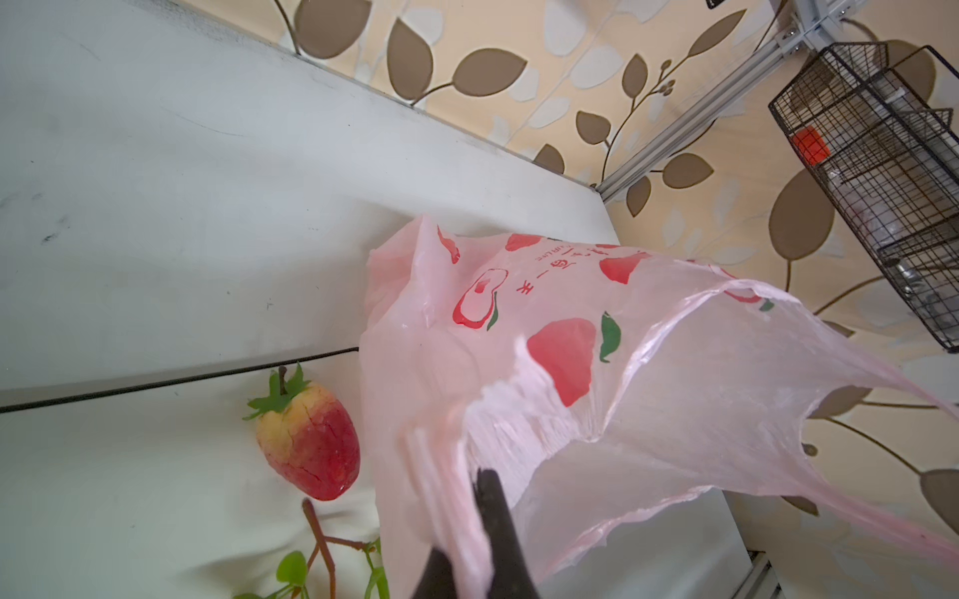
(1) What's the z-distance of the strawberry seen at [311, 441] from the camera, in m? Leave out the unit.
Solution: 0.205
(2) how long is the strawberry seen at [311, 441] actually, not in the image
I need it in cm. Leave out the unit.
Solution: 8.0
